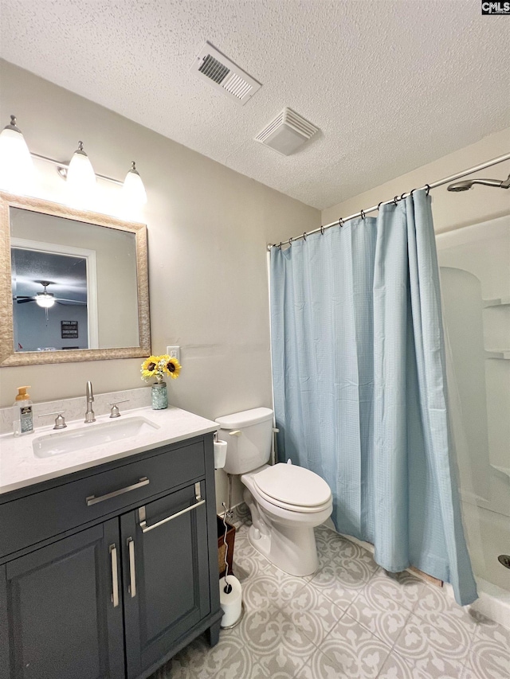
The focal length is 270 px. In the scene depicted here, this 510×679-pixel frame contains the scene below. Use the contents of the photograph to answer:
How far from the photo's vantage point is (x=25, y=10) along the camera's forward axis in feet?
3.06

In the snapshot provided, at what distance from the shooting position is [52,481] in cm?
75

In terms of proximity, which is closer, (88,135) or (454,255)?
(88,135)

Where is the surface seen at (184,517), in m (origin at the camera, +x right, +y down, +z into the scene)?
(-0.26, 0.66, 1.00)

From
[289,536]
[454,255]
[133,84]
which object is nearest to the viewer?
[133,84]

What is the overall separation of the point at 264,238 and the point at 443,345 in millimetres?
1373

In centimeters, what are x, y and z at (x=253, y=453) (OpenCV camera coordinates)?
(-1, 72, 171)

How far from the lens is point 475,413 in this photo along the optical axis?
164cm

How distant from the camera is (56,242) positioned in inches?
47.5

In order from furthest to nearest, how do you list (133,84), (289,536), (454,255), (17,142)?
(454,255) → (289,536) → (133,84) → (17,142)

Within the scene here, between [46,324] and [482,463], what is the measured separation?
2.45 meters

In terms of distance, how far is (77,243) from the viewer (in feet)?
4.13

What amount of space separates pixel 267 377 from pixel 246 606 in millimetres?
1240

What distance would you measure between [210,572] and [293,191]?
238 centimetres

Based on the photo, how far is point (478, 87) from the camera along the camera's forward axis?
125cm

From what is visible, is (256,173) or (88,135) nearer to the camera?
(88,135)

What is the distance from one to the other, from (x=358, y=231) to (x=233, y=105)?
35.2 inches

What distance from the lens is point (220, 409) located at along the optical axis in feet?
5.72

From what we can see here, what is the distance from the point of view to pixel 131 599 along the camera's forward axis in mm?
866

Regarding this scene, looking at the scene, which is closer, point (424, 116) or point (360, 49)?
point (360, 49)

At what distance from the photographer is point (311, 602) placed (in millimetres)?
1269

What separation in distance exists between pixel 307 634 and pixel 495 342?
69.5 inches

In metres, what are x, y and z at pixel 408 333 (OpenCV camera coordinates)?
(0.78, -0.03, 1.36)
